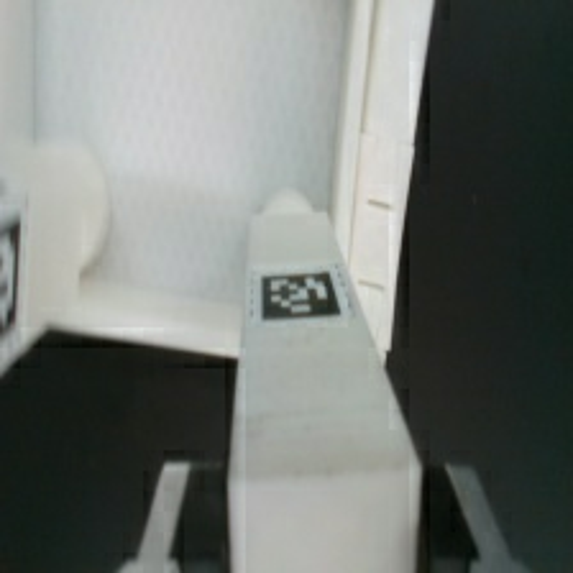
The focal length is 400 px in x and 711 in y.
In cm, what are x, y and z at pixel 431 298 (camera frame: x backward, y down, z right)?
(-20.6, 0.5, 7.1)

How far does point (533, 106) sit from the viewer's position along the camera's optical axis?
0.638 ft

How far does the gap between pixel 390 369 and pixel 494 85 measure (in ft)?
0.302

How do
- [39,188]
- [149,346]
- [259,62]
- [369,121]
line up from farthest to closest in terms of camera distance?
1. [149,346]
2. [259,62]
3. [369,121]
4. [39,188]

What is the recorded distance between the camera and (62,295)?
6.32 inches

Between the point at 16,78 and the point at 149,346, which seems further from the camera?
the point at 149,346

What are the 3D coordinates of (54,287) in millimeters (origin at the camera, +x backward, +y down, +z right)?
(-154, 1, -89)

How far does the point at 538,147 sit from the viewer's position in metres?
0.197

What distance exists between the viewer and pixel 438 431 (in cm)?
21.6

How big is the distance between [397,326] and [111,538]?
6.60 inches

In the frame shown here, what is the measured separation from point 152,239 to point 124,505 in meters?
0.086

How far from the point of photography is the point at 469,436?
21.7 centimetres

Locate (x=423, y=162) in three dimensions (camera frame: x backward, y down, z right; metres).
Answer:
(-0.197, -0.033, 0.065)

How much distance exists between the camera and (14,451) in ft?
0.705

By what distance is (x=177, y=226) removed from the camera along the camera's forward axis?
0.644ft

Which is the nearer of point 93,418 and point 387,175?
point 387,175

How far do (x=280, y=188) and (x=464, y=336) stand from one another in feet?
0.342

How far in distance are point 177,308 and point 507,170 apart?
164 mm

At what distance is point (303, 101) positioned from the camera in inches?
7.45

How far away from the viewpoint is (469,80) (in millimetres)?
192

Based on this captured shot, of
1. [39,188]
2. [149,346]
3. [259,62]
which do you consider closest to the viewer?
[39,188]

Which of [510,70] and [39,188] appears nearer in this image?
[39,188]
